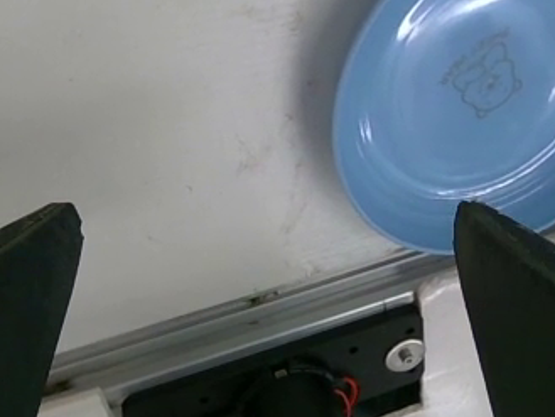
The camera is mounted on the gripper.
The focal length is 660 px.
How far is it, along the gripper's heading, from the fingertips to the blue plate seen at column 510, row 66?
17.1 centimetres
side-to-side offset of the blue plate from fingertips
right by 12.5 centimetres
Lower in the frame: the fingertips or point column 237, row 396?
point column 237, row 396
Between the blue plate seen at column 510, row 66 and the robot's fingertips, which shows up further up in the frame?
the blue plate seen at column 510, row 66
